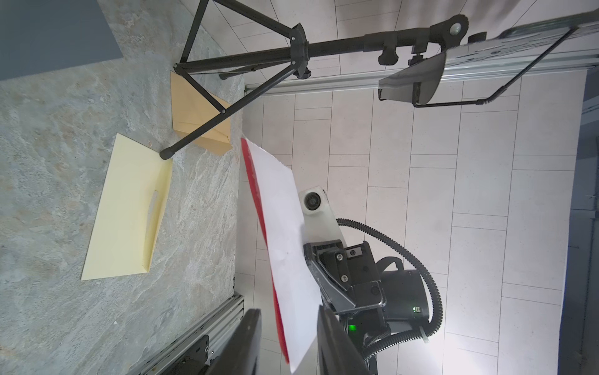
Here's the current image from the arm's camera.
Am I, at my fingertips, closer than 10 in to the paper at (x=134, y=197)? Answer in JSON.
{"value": false}

